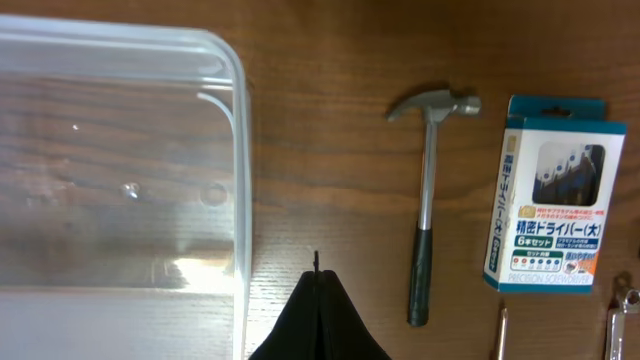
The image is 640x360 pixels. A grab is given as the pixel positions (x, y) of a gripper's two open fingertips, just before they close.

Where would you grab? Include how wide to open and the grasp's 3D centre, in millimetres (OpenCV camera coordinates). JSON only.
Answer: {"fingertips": [[402, 209], [444, 215]], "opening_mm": 34, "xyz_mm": [83, 27, 250]}

